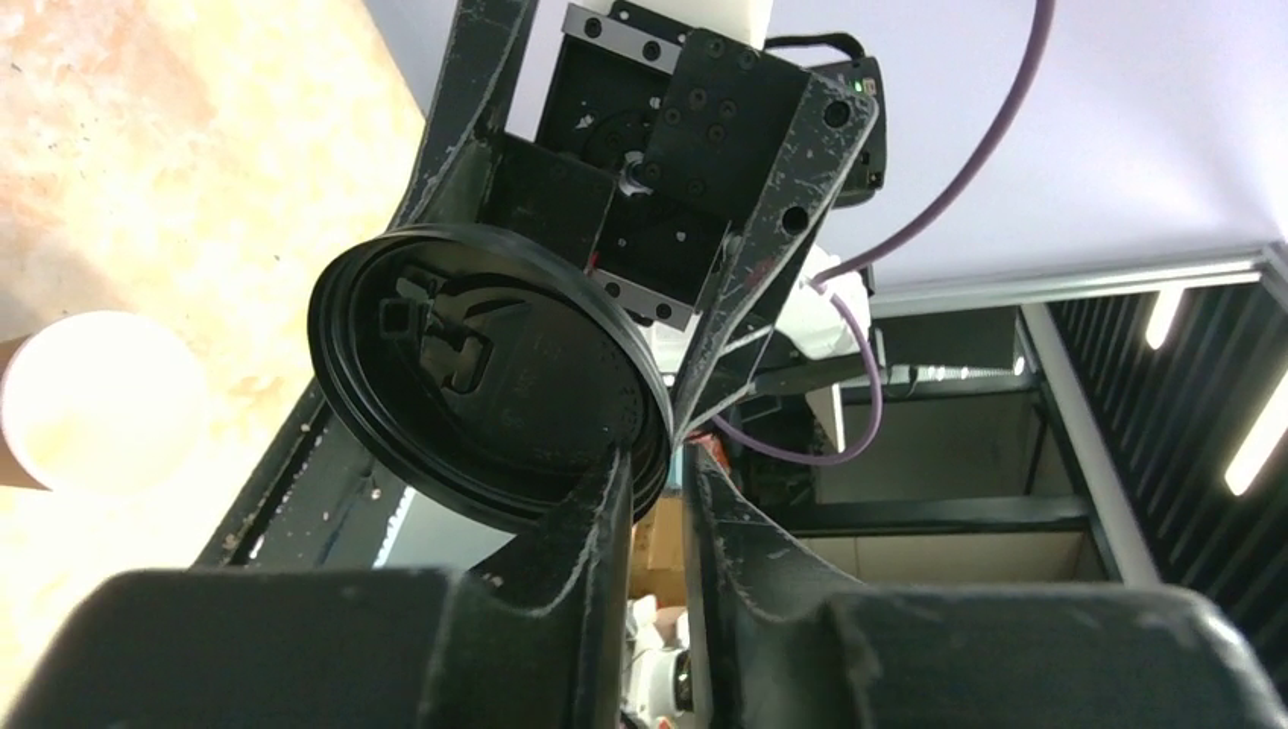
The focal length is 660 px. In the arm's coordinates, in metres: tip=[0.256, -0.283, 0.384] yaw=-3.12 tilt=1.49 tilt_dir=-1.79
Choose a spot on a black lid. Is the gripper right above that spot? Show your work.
Black lid: at (489, 378)
Going straight down, the gripper lands at: (421, 474)
Gap right in the picture ≈ -0.007 m (as if seen from straight overhead; perspective puts the point's pixel right of the landing spot)
Gap up in the picture ≈ 0.020 m
Picture right, in the arm's axes = (cos(yaw), sin(yaw)) = (cos(-3.12), sin(-3.12)) = (-1.000, -0.022)
Picture up, in the arm's axes = (-sin(yaw), cos(yaw)) = (0.022, -1.000)
Move = gap right × picture right + gap up × picture up = -0.007 × (-1.000, -0.022) + 0.020 × (0.022, -1.000) = (0.007, -0.020) m
Target = tip + move = (0.256, -0.283) + (0.007, -0.020) = (0.263, -0.303) m
Length of the move = √(0.007² + (-0.020)²) = 0.021 m
Lined up (within 0.02 m)? 0.021 ≥ 0.02, so no
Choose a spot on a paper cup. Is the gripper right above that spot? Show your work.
Paper cup: at (105, 378)
Going straight down, the gripper lands at: (421, 474)
Gap right in the picture ≈ 0.051 m (as if seen from straight overhead; perspective puts the point's pixel left of the landing spot)
Gap up in the picture ≈ 0.083 m
Picture right, in the arm's axes = (cos(yaw), sin(yaw)) = (cos(-3.12), sin(-3.12)) = (-1.000, -0.022)
Picture up, in the arm's axes = (-sin(yaw), cos(yaw)) = (0.022, -1.000)
Move = gap right × picture right + gap up × picture up = 0.051 × (-1.000, -0.022) + 0.083 × (0.022, -1.000) = (-0.049, -0.084) m
Target = tip + move = (0.256, -0.283) + (-0.049, -0.084) = (0.207, -0.367) m
Length of the move = √((-0.049)² + (-0.084)²) = 0.097 m
Lined up (within 0.02 m)? 0.097 ≥ 0.02, so no
